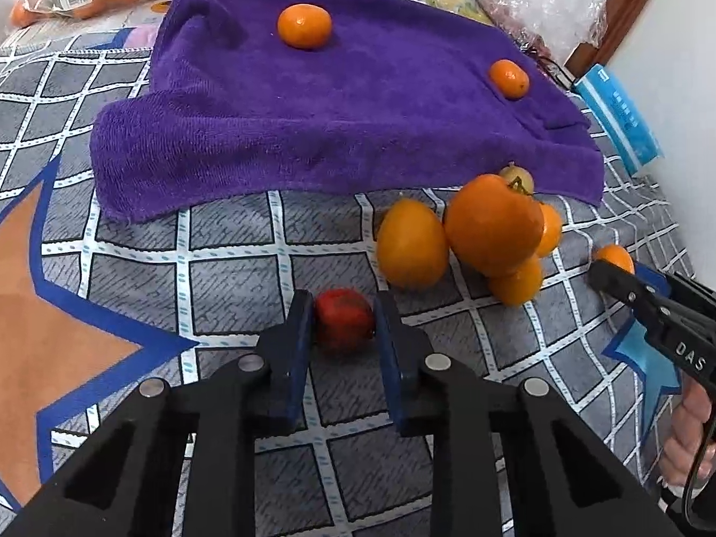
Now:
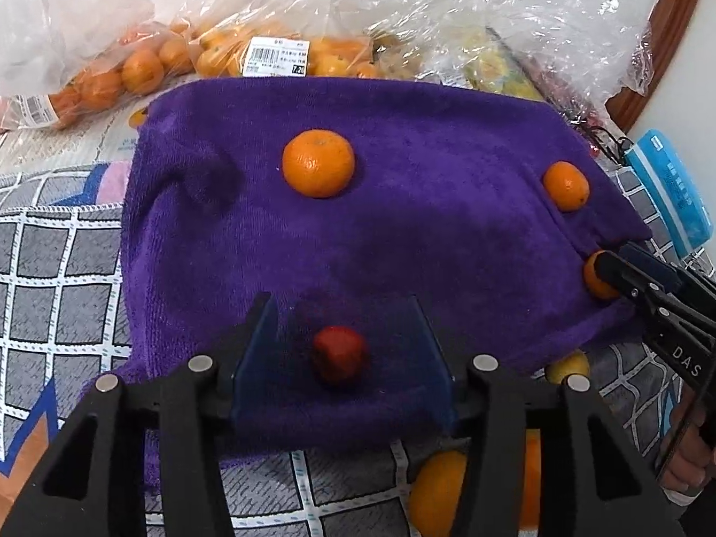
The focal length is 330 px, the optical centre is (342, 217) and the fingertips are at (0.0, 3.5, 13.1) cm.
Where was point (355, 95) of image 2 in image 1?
out of view
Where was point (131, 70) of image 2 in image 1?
out of view
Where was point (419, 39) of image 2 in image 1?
out of view
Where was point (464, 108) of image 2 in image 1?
[423, 19]
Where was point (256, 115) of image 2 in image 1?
out of view
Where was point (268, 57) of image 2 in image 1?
out of view
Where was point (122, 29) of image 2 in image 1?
out of view
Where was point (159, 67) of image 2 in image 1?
out of view
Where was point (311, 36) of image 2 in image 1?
out of view
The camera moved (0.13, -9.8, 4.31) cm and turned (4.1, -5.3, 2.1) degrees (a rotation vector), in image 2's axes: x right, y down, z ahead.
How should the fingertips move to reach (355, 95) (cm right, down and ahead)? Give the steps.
Match in image 1: out of view, so can't triangulate
Depth by eye ~ 22.5 cm
Right of the camera ~ 0.9 cm
Down from the camera ~ -8.7 cm
From the fingertips = (right, down, depth) - fingertips = (0.9, -8.7, 22.5) - (0.0, 3.5, 13.1) = (0.9, -12.2, 9.4) cm
Between the fingers? no
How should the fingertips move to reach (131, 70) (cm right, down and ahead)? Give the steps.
Match in image 1: out of view, so can't triangulate
Depth by eye ~ 21.9 cm
Right of the camera ~ -18.1 cm
Down from the camera ~ -12.6 cm
From the fingertips = (right, down, depth) - fingertips = (-18.1, -12.6, 21.9) - (0.0, 3.5, 13.1) = (-18.1, -16.1, 8.8) cm
Between the fingers? no
